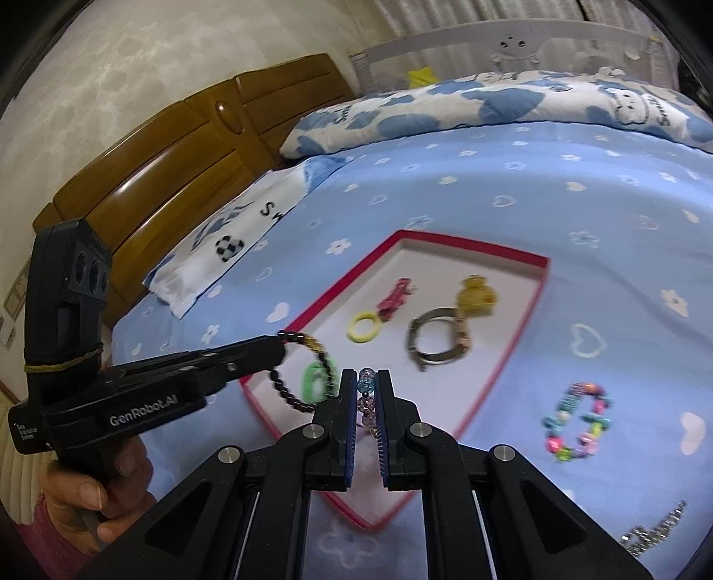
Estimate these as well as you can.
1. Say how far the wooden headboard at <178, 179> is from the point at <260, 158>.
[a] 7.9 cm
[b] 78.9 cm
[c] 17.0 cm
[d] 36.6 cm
[d]
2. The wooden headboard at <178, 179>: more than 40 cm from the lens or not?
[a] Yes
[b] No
[a]
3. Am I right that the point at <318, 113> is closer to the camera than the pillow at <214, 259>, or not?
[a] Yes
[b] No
[b]
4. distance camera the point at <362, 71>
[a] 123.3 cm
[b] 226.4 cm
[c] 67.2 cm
[a]
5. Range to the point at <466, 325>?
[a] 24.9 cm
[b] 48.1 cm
[a]
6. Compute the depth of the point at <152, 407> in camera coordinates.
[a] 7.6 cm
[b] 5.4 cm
[a]
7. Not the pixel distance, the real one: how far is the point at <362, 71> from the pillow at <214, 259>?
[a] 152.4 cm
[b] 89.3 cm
[a]
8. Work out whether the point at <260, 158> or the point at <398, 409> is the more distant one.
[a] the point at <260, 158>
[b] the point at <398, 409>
[a]
